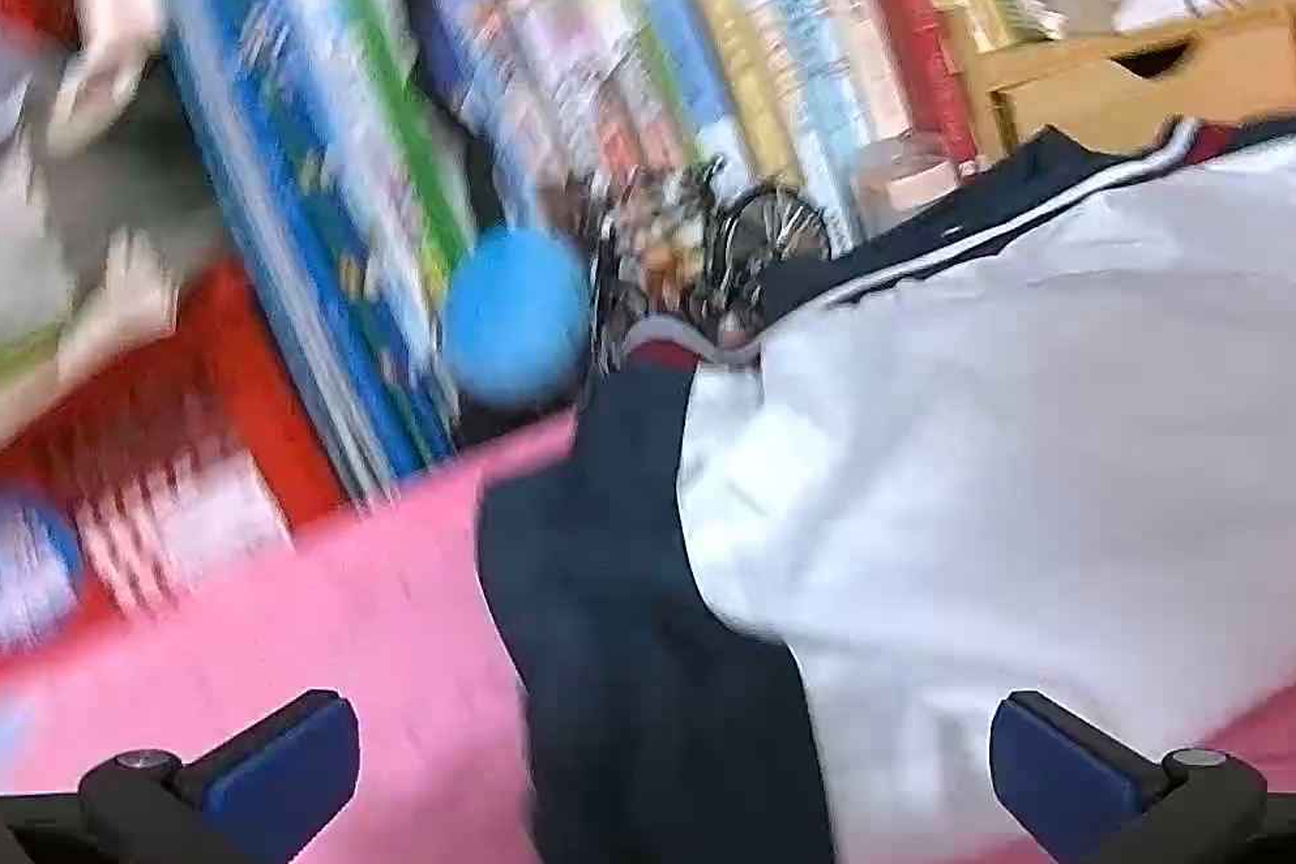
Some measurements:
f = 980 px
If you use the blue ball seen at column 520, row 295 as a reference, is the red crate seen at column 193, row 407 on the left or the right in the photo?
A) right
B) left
B)

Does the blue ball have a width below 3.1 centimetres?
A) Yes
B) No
B)

